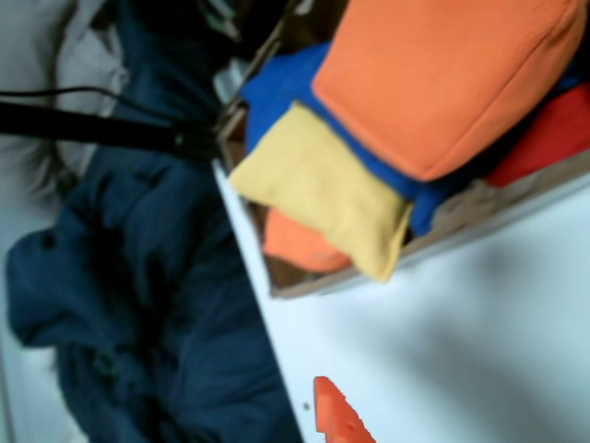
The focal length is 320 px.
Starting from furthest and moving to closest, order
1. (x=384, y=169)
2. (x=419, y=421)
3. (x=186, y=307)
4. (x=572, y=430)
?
1. (x=186, y=307)
2. (x=419, y=421)
3. (x=572, y=430)
4. (x=384, y=169)

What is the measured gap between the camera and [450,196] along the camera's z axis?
123mm

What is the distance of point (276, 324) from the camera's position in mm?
323

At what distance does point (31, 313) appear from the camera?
0.536 metres

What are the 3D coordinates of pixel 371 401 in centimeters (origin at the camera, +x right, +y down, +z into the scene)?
(6.3, 14.1, 25.9)

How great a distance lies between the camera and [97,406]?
0.570m

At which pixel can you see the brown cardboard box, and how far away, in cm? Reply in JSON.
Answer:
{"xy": [480, 198], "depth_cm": 11.4}

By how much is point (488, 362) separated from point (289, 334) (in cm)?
17.0

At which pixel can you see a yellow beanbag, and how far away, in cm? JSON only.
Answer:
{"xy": [324, 194], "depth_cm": 13.8}

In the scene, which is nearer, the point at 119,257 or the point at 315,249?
the point at 315,249

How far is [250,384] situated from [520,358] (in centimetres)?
27.8

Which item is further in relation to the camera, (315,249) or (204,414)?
(204,414)

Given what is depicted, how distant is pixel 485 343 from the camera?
0.646 ft

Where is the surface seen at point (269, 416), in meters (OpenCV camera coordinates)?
(-0.026, 0.214, 0.361)

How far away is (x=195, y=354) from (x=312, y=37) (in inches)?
14.04

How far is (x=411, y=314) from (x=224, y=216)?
0.819 feet

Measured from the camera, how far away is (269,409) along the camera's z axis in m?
0.362

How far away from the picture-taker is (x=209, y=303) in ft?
1.276

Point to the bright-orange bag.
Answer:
[442, 83]

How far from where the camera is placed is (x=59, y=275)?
0.466m
